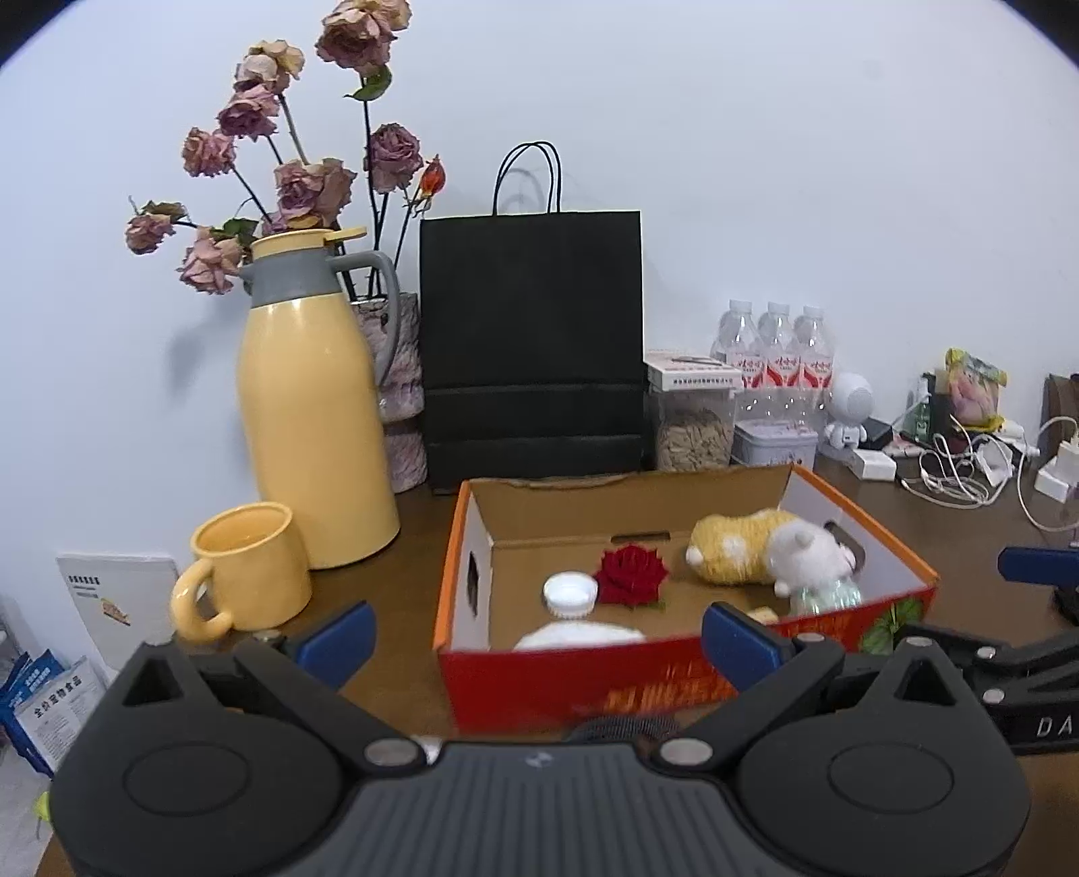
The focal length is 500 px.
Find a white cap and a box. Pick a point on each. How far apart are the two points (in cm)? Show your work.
White cap: at (567, 591), depth ≈ 37.5 cm
Box: at (514, 534), depth ≈ 46.6 cm
Gap in the image plane ≈ 5.7 cm
Depth gap = 46.6 - 37.5 = 9.1 cm
Distance = √(gap in the image plane² + depth gap²) = √(5.7² + 9.1²) = 10.7 cm
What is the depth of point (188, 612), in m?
0.293
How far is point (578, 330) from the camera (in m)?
0.538
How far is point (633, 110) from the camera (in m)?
0.527
